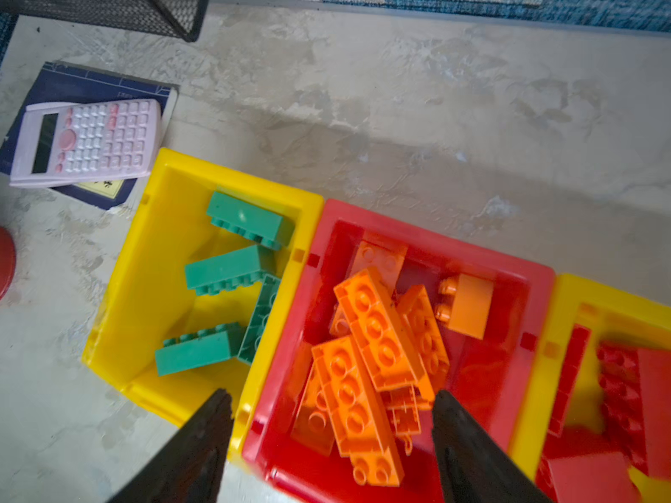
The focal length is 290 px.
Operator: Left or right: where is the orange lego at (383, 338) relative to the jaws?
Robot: Confirmed: right.
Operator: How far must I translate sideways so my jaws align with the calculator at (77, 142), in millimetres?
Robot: 242 millimetres left, more or less.
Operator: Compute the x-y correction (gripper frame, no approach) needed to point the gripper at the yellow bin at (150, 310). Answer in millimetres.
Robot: The in-plane displacement from the gripper axis to the yellow bin at (150, 310) amounts to 132 millimetres left and 45 millimetres down.
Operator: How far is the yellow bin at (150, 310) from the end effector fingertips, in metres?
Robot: It measures 0.179 metres.
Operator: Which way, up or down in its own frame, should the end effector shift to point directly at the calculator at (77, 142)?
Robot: To aim directly at the calculator at (77, 142), the end effector must shift, in its own frame, up.
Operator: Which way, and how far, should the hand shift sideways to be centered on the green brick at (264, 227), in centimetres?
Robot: 4.9 centimetres left, approximately.
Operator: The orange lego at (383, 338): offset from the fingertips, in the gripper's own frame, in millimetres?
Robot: Move the gripper 32 millimetres right, 31 millimetres down and 67 millimetres forward.
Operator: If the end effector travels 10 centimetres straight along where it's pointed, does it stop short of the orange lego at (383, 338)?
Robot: Nope.
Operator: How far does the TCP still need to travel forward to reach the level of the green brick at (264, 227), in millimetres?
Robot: About 141 millimetres.
